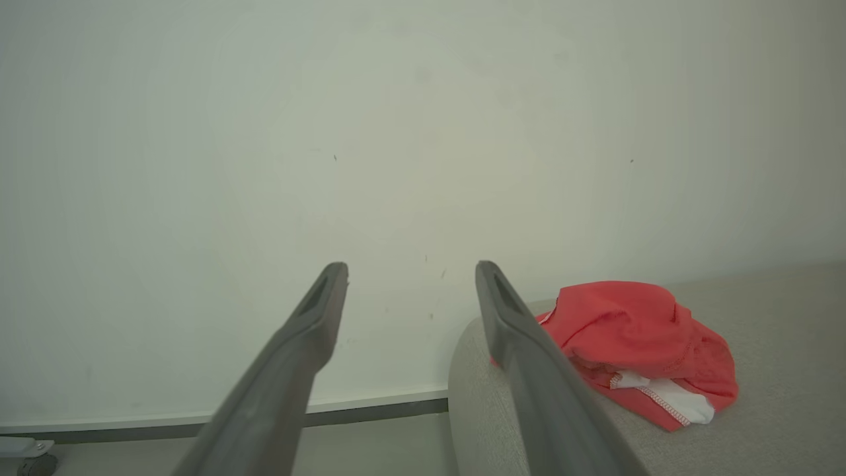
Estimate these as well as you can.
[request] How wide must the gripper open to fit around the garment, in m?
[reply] The real width of the garment is roughly 0.113 m.
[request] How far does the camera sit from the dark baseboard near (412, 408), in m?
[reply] The camera is separated from the dark baseboard near (412, 408) by 0.741 m.
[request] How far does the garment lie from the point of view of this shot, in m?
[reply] Looking through the camera, the garment is about 0.277 m away.
